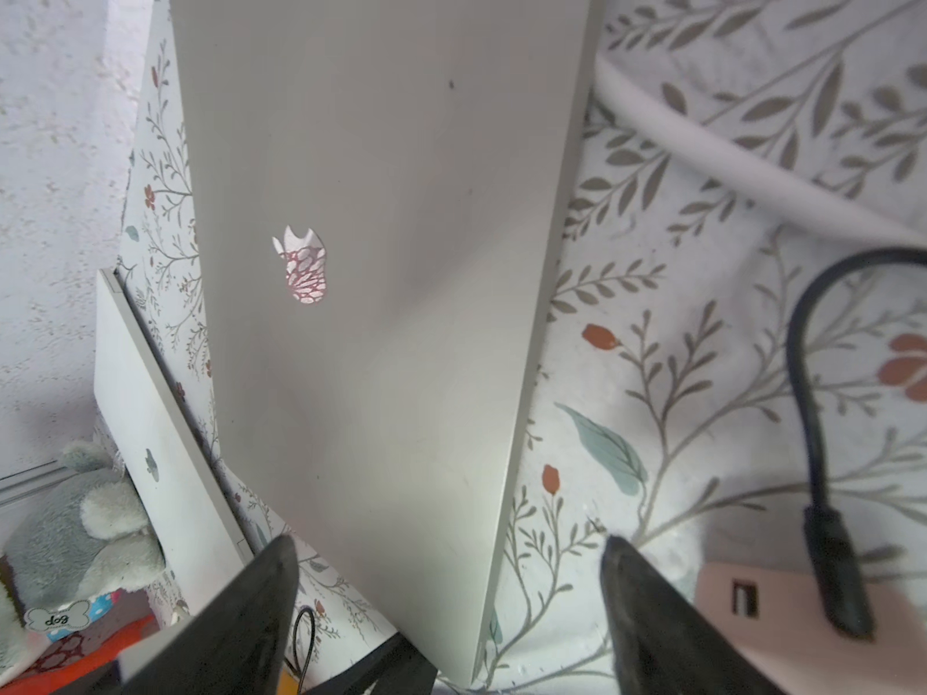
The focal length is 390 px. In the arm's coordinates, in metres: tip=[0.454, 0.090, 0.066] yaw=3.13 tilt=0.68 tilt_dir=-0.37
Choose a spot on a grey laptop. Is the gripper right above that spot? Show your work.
Grey laptop: pixel (386, 121)
Going straight down, the gripper lands at: (543, 466)
Error right in the image ≈ -0.050 m
Error up in the image ≈ 0.104 m
Image right, in the arm's axes = (cos(yaw), sin(yaw)) = (cos(3.13), sin(3.13)) = (-1.000, 0.012)
Image up, in the arm's axes = (-sin(yaw), cos(yaw)) = (-0.012, -1.000)
Move = error right · image right + error up · image up = -0.050 · (-1.000, 0.012) + 0.104 · (-0.012, -1.000) = (0.049, -0.105) m
Target = tip + move = (0.454, 0.090) + (0.049, -0.105) = (0.503, -0.015) m
Length of the move = √(0.049² + (-0.105)²) = 0.116 m
Lined up (within 0.02 m)? 0.116 ≥ 0.02, so no
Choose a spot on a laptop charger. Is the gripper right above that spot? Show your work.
Laptop charger: pixel (761, 606)
Going straight down, the gripper lands at: (543, 466)
Error right in the image ≈ 0.061 m
Error up in the image ≈ -0.006 m
Image right, in the arm's axes = (cos(yaw), sin(yaw)) = (cos(3.13), sin(3.13)) = (-1.000, 0.012)
Image up, in the arm's axes = (-sin(yaw), cos(yaw)) = (-0.012, -1.000)
Move = error right · image right + error up · image up = 0.061 · (-1.000, 0.012) + (-0.006) · (-0.012, -1.000) = (-0.061, 0.007) m
Target = tip + move = (0.454, 0.090) + (-0.061, 0.007) = (0.393, 0.097) m
Length of the move = √((-0.061)² + 0.007²) = 0.061 m
Lined up (within 0.02 m)? 0.061 ≥ 0.02, so no
